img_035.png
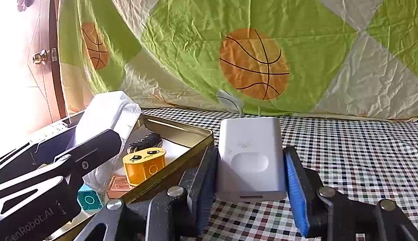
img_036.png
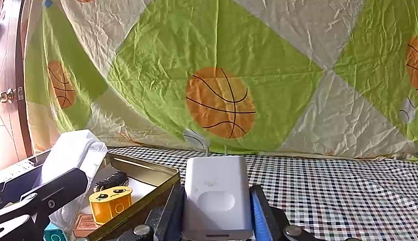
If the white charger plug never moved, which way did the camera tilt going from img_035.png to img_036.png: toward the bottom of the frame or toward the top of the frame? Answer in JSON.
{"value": "toward the top of the frame"}

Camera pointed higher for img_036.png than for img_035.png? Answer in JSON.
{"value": "yes"}

